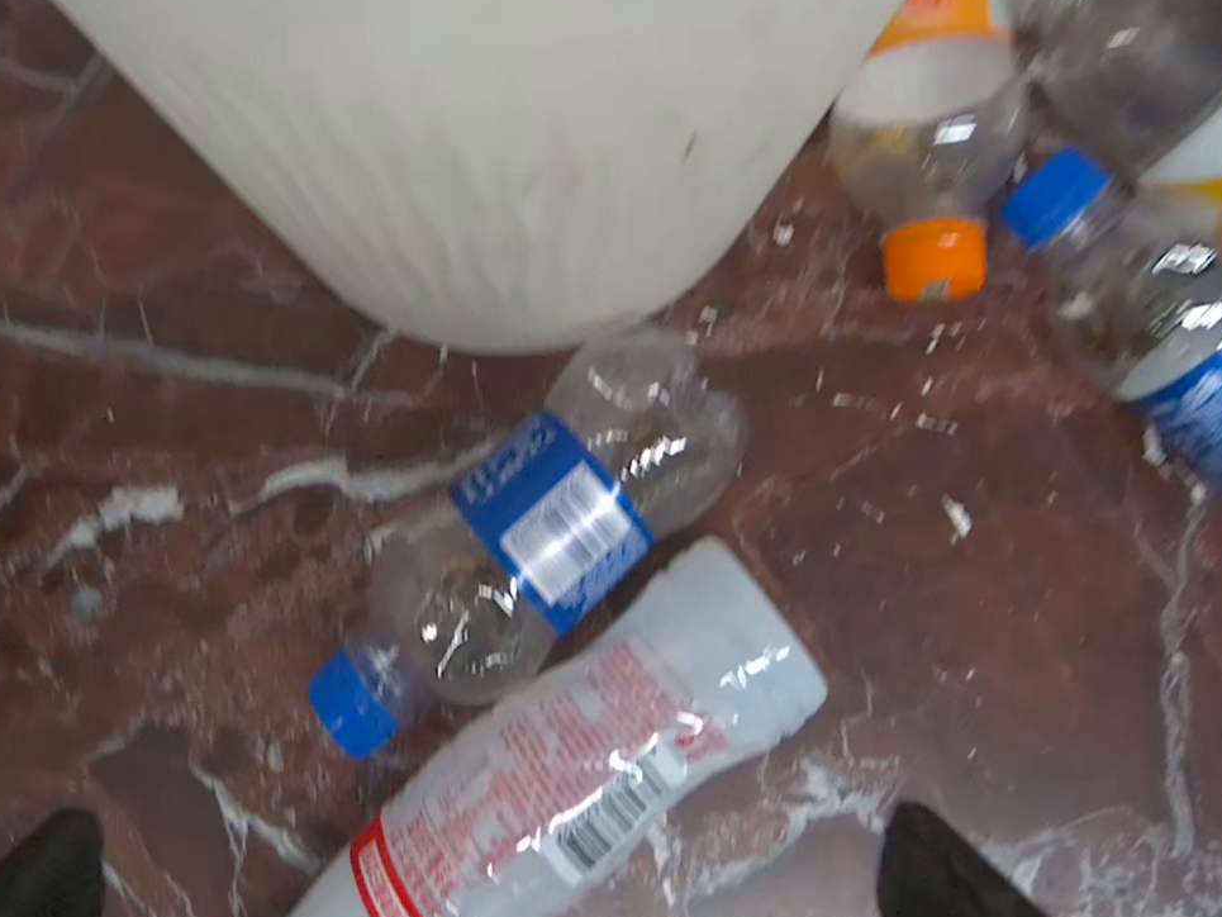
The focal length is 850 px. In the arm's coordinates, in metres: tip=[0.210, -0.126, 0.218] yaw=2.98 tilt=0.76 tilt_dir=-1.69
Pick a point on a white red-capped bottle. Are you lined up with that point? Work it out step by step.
White red-capped bottle: pixel (540, 788)
Spot straight below the gripper: (511, 722)
Gap right in the image ≈ 0.008 m
Gap up in the image ≈ -0.016 m
Image right, in the arm's axes = (cos(yaw), sin(yaw)) = (cos(2.98), sin(2.98)) = (-0.987, 0.161)
Image up, in the arm's axes = (-sin(yaw), cos(yaw)) = (-0.161, -0.987)
Move = gap right × image right + gap up × image up = 0.008 × (-0.987, 0.161) + (-0.016) × (-0.161, -0.987) = (-0.005, 0.017) m
Target = tip + move = (0.210, -0.126) + (-0.005, 0.017) = (0.205, -0.109) m
Length of the move = √((-0.005)² + 0.017²) = 0.018 m
Lined up (within 0.02 m)? 0.018 < 0.02, so yes
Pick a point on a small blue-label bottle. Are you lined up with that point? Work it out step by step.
Small blue-label bottle: pixel (540, 526)
Spot straight below the gripper: (511, 722)
Gap right in the image ≈ 0.010 m
Gap up in the image ≈ 0.052 m
Image right, in the arm's axes = (cos(yaw), sin(yaw)) = (cos(2.98), sin(2.98)) = (-0.987, 0.161)
Image up, in the arm's axes = (-sin(yaw), cos(yaw)) = (-0.161, -0.987)
Move = gap right × image right + gap up × image up = 0.010 × (-0.987, 0.161) + 0.052 × (-0.161, -0.987) = (-0.018, -0.050) m
Target = tip + move = (0.210, -0.126) + (-0.018, -0.050) = (0.192, -0.176) m
Length of the move = √((-0.018)² + (-0.050)²) = 0.053 m
Lined up (within 0.02 m)? 0.053 ≥ 0.02, so no
